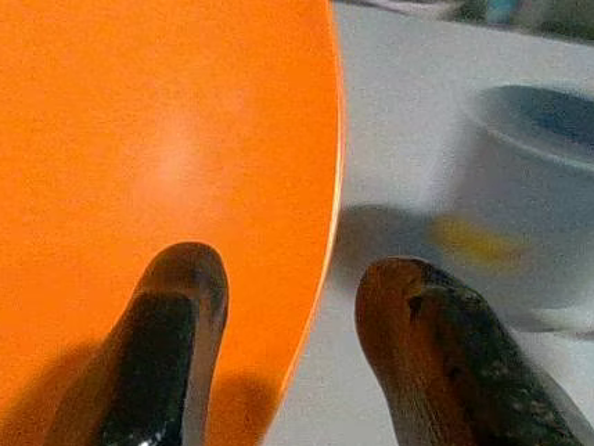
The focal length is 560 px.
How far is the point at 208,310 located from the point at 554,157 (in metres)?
0.163

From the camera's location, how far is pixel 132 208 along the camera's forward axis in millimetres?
140

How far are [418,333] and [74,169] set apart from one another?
0.327ft

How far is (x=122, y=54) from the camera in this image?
0.147m

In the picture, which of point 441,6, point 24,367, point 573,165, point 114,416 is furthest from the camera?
point 441,6

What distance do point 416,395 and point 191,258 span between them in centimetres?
4.0

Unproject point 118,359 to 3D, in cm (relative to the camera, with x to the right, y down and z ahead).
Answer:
(-2.1, 1.6, 6.4)

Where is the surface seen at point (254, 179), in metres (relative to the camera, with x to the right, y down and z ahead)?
(-0.011, -0.011, 0.146)

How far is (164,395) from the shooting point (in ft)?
0.201

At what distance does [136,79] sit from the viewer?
14.7 centimetres

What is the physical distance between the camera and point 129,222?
0.454ft

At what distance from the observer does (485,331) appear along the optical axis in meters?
0.073

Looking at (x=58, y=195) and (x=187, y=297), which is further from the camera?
(x=58, y=195)

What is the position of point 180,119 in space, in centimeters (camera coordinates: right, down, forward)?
(-3.1, -2.7, 14.8)

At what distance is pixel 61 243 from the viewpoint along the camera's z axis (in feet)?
0.435

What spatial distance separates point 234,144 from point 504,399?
0.102 meters

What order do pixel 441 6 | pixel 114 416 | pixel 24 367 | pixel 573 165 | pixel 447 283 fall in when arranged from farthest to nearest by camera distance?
pixel 441 6 → pixel 573 165 → pixel 24 367 → pixel 447 283 → pixel 114 416

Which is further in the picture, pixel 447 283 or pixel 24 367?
pixel 24 367

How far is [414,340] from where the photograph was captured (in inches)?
3.04

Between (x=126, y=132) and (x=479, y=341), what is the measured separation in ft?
0.350

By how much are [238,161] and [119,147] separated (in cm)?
3.1

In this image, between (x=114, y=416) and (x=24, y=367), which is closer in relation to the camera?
(x=114, y=416)

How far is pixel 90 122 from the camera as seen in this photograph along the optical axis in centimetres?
14.2
